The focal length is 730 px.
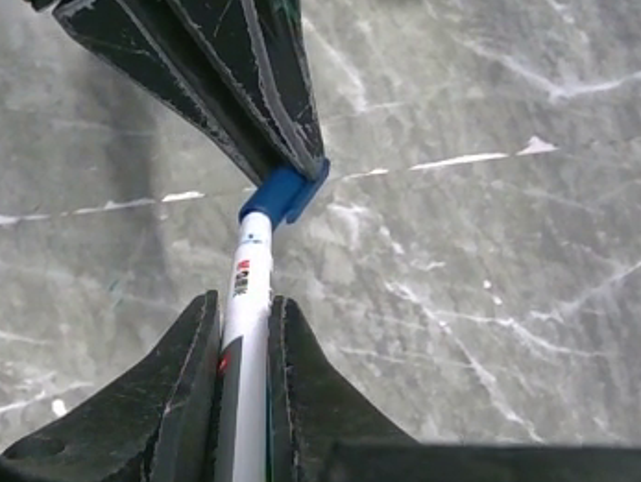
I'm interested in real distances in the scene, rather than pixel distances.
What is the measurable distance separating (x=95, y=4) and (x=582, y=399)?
341 millimetres

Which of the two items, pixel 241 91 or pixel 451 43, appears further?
pixel 451 43

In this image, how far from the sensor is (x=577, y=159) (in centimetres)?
43.8

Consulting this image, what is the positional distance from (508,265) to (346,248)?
0.098 meters

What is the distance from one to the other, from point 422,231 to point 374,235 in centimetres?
2.8

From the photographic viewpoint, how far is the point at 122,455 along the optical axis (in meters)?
0.072

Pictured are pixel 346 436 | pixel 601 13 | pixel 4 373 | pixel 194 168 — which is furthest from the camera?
pixel 601 13

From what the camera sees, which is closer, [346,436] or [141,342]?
[346,436]

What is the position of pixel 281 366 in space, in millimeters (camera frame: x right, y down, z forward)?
(-6, 18, 105)

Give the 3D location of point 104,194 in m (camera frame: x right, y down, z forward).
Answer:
(-0.100, -0.021, 0.328)

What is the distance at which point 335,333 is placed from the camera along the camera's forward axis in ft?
1.184

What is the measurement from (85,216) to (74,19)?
15.5 cm

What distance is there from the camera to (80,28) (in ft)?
0.605

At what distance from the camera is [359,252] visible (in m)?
0.373

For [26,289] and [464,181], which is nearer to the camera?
[26,289]

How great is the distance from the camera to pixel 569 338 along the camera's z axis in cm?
41.4

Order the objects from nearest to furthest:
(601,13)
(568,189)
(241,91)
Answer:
(241,91), (568,189), (601,13)

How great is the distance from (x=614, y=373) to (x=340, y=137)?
8.11 inches

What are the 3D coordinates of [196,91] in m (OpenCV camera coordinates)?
(-0.034, -0.040, 0.194)

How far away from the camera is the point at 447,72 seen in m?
0.413

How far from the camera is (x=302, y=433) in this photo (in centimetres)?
8.2

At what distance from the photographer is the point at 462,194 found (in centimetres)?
40.3

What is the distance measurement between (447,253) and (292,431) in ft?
1.045
